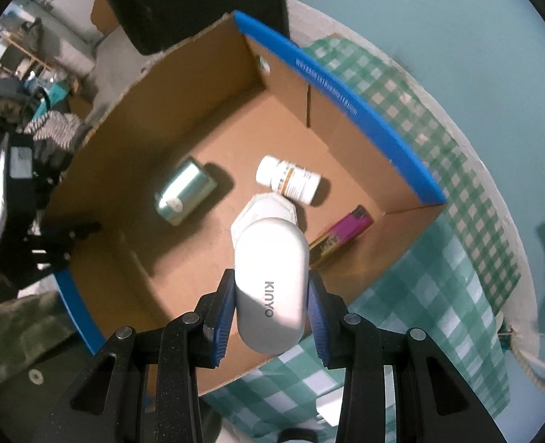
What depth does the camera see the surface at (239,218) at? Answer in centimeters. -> 21.2 centimeters
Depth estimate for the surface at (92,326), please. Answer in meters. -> 0.149 meters
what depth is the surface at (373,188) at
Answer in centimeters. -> 19.3 centimeters
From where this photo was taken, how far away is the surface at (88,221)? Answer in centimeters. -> 21.4 centimeters
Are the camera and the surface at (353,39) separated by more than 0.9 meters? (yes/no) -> no
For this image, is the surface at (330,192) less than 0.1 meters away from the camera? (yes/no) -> no
